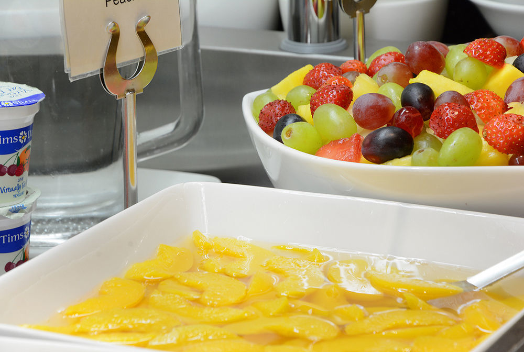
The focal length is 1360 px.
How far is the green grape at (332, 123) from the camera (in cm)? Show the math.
Opposite edges: (322, 104), (343, 138)
Actual span ~ 2.2 cm
Apparent span = sqrt((343 - 322)**2 + (138 - 104)**2) = 40 px
Depth = focal length * actual span / apparent span = 1360 * 2.2 / 40 = 74.8 cm
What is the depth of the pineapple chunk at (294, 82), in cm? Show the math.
Opposite edges: (274, 94), (313, 66)
Actual span ~ 3.0 cm
Apparent span = sqrt((313 - 274)**2 + (94 - 66)**2) = 48 px
Depth = focal length * actual span / apparent span = 1360 * 3.0 / 48 = 85.0 cm
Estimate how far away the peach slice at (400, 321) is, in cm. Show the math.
Opposite edges: (344, 327), (452, 316)
Actual span ~ 5.1 cm
Apparent span = sqrt((452 - 344)**2 + (327 - 316)**2) = 109 px
Depth = focal length * actual span / apparent span = 1360 * 5.1 / 109 = 63.6 cm
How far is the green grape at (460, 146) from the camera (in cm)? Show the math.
Opposite edges: (440, 147), (482, 147)
Actual span ~ 2.2 cm
Apparent span = 482 - 440 = 42 px
Depth = focal length * actual span / apparent span = 1360 * 2.2 / 42 = 71.2 cm
